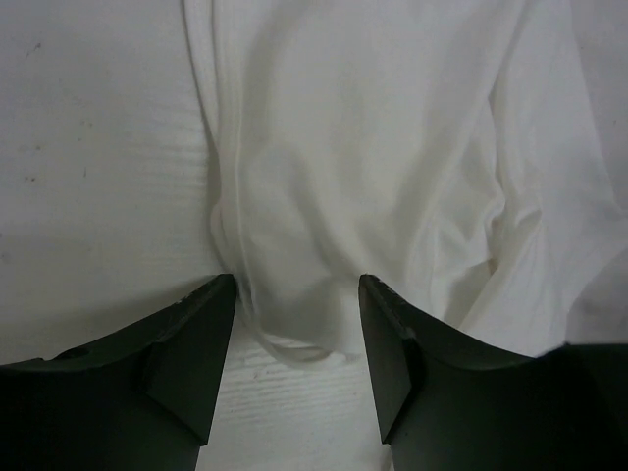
Question: Is it the surface at (86,85) or the surface at (378,262) that's farther from the camera?
(1) the surface at (86,85) (2) the surface at (378,262)
Answer: (2)

Question: Checking: how far is the surface at (123,35) from my camera right now?
(1) 5.2 inches (2) 9.6 inches
Answer: (1)

Question: Say the depth of the surface at (551,320).
(1) 9.2 inches (2) 5.4 inches
Answer: (1)

Question: Estimate the camera's range to the surface at (409,278).
(1) 7.1 inches (2) 3.7 inches
Answer: (1)

